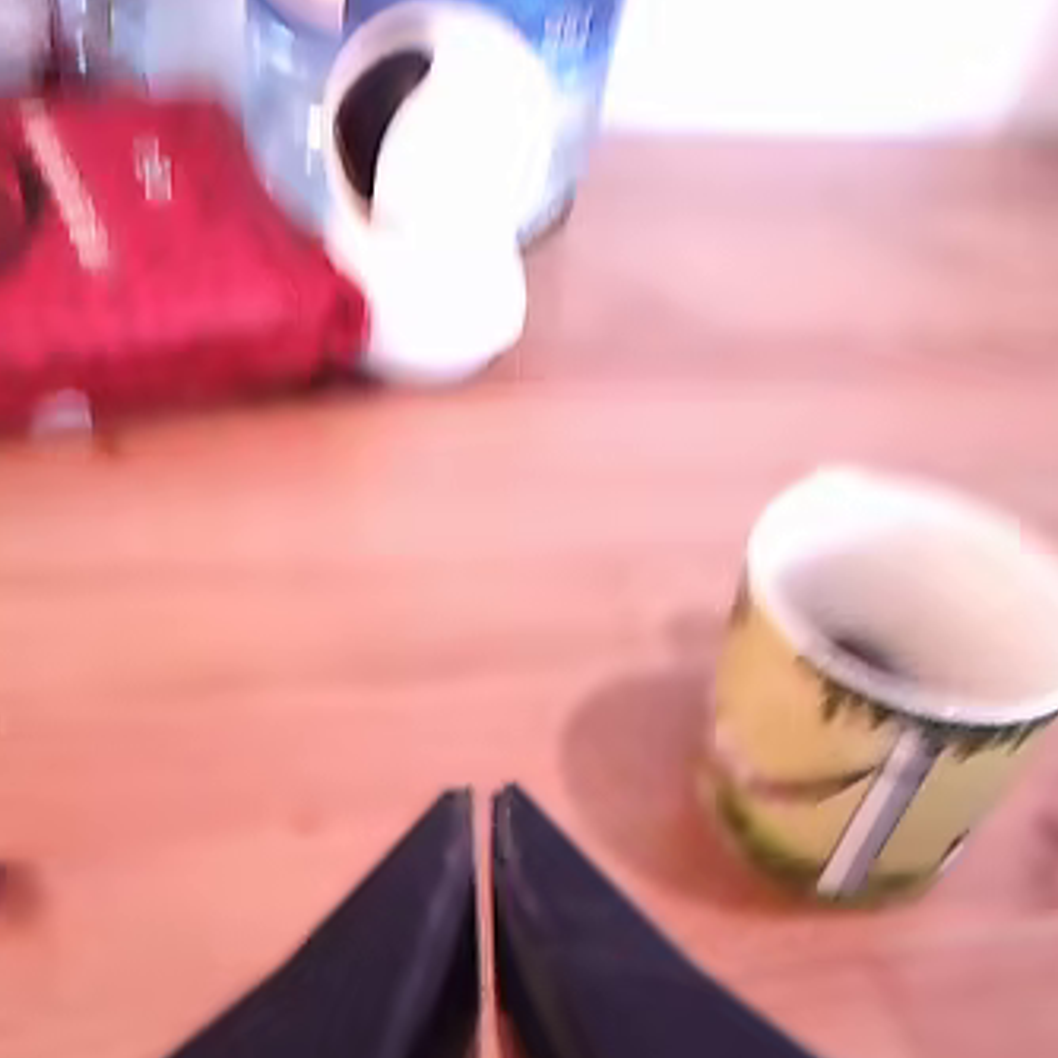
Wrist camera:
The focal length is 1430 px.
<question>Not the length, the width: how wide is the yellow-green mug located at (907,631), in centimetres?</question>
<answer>Roughly 7.5 centimetres.</answer>
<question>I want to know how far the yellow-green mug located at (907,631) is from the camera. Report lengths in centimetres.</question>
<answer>38.6 centimetres.</answer>
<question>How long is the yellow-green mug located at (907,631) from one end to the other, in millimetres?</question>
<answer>Probably 108 millimetres.</answer>
